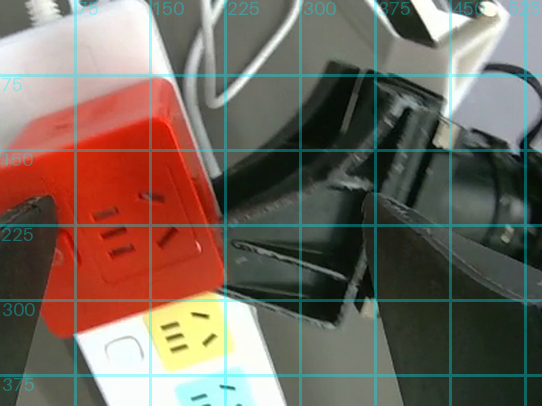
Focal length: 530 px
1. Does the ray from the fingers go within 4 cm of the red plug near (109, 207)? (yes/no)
Yes
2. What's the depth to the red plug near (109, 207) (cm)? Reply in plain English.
15.0 cm or so.
